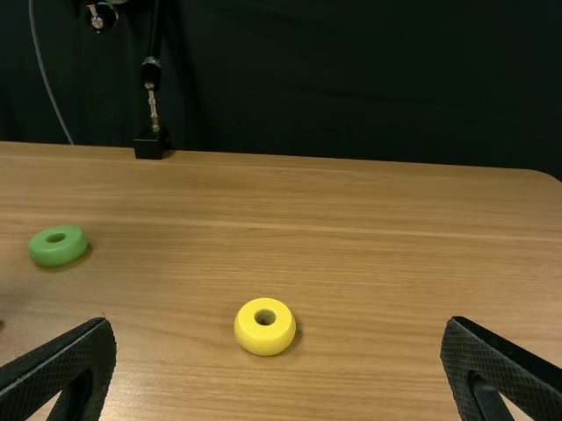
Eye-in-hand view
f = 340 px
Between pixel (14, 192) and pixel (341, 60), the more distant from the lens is pixel (341, 60).
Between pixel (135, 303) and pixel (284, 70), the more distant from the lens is pixel (284, 70).
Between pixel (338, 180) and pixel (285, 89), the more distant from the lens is pixel (285, 89).
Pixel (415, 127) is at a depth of 67.1 cm.
